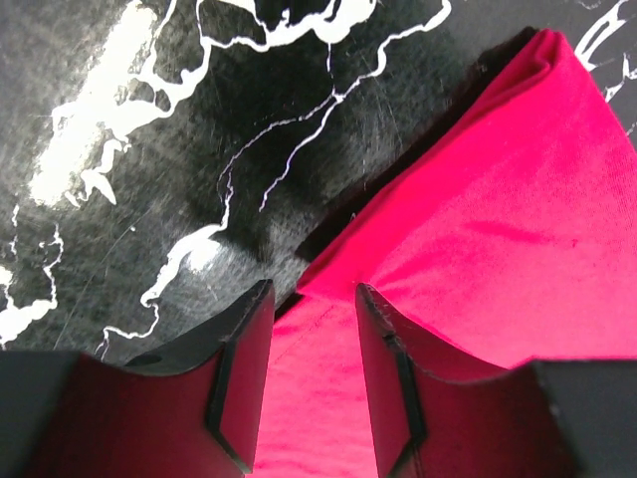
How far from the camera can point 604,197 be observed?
0.162 meters

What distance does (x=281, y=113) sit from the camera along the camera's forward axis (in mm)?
126

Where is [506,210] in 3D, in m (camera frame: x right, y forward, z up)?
(0.076, 0.158, 0.013)

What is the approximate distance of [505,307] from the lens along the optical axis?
19.6 cm

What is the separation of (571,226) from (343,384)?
0.439 ft

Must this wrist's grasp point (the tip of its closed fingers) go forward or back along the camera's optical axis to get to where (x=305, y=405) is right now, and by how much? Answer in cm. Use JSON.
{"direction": "forward", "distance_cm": 6.2}

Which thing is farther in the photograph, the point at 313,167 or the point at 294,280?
the point at 294,280

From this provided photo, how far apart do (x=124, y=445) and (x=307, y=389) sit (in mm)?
169

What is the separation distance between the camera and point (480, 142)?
13.2cm

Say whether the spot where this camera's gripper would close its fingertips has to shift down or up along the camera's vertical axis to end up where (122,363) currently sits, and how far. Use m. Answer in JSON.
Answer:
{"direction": "down", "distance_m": 0.035}

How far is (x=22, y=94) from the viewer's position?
110 mm

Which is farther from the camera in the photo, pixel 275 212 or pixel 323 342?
pixel 323 342

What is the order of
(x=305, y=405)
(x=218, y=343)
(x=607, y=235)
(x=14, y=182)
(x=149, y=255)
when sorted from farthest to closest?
(x=305, y=405), (x=607, y=235), (x=149, y=255), (x=14, y=182), (x=218, y=343)

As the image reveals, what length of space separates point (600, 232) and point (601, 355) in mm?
111

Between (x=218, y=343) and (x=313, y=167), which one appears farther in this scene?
(x=313, y=167)

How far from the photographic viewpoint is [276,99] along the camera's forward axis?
12.3 centimetres

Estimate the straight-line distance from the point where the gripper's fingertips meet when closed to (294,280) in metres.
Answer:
0.019

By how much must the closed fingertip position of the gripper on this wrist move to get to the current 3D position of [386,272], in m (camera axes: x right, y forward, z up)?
(0.030, 0.014, 0.007)

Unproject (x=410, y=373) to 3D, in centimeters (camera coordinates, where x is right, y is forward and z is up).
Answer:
(1.7, 7.2, -2.4)

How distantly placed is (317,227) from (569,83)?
98 millimetres

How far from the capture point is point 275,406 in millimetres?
207

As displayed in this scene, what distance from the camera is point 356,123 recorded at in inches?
5.23

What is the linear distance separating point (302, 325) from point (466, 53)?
0.410 ft

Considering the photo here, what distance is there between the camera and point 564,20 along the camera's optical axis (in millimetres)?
127

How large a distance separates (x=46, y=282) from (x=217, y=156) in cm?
8.2

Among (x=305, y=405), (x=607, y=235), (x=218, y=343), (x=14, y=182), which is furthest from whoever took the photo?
(x=305, y=405)

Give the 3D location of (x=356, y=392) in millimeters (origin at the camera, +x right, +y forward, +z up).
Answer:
(20, 211, -82)
